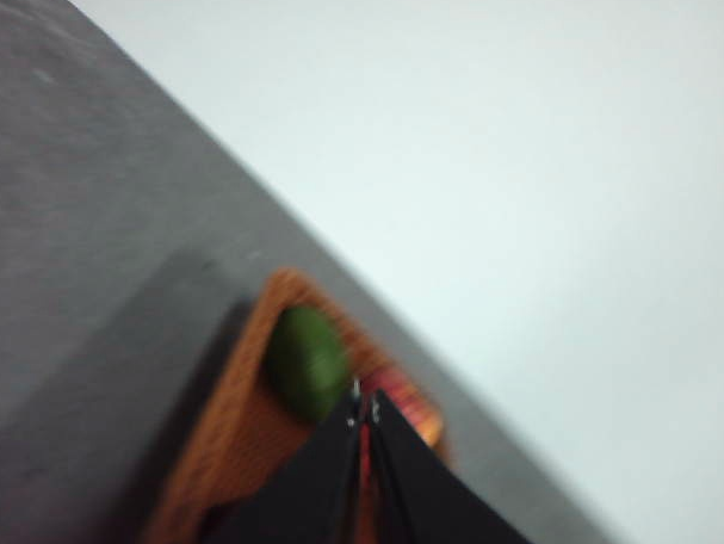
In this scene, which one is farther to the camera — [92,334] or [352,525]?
[92,334]

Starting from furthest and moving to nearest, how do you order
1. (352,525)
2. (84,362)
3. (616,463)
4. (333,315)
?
(616,463), (333,315), (84,362), (352,525)

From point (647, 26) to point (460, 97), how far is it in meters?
0.224

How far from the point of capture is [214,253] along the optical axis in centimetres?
45.5

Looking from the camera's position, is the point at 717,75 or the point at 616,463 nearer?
the point at 717,75

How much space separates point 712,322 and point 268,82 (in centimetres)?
68.5

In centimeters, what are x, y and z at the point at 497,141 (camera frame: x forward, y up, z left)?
(68.9, 16.6, -17.3)

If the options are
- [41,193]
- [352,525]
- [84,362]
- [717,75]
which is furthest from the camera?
[717,75]

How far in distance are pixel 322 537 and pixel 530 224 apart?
0.702 metres

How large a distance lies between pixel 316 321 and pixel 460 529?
305mm

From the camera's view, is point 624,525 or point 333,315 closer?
point 333,315

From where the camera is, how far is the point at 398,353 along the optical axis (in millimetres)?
630

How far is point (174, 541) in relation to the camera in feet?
0.645

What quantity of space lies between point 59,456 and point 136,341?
0.297 feet

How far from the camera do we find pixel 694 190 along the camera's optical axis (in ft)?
2.285

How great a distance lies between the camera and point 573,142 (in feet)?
2.247

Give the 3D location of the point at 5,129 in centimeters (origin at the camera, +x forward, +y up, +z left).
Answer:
(35.8, 9.3, 23.2)

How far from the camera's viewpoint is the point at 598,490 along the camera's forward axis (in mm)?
865

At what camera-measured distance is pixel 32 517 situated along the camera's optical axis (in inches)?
8.23

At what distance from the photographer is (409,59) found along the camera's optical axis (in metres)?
0.656

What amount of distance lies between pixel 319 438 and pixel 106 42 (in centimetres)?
61.9

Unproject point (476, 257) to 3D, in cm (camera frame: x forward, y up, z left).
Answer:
(75.1, 2.1, -15.9)

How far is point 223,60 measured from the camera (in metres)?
0.669
